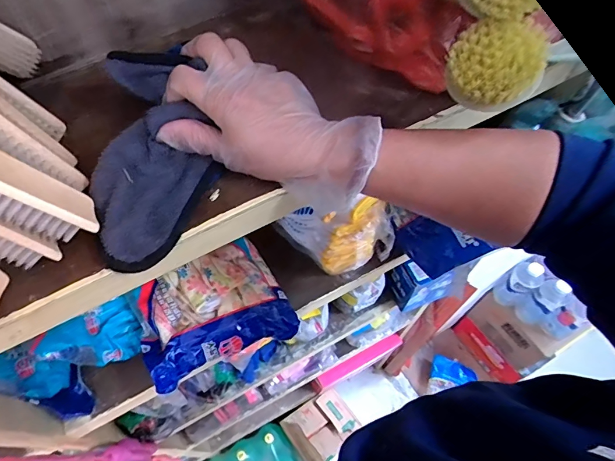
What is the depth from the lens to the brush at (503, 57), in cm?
25.8
